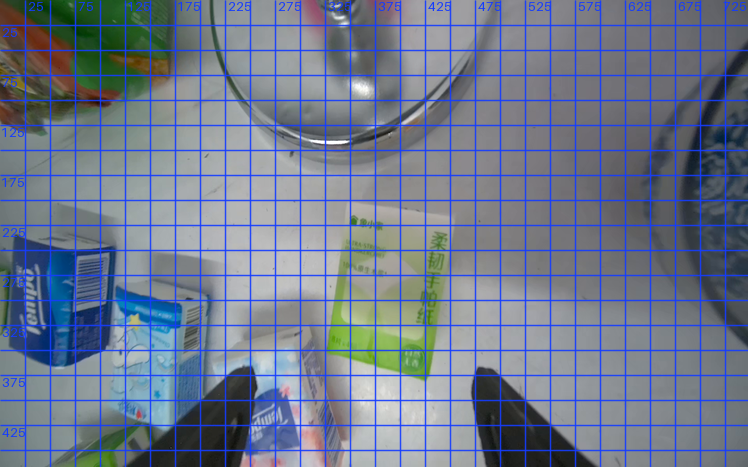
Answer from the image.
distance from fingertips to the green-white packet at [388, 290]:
3.9 cm
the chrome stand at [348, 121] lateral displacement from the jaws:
Left by 0.9 cm
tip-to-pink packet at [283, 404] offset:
Left by 4.4 cm, down by 5.0 cm, forward by 2.3 cm
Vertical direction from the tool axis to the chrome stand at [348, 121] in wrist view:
Up
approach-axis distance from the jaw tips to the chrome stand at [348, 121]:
8.0 cm
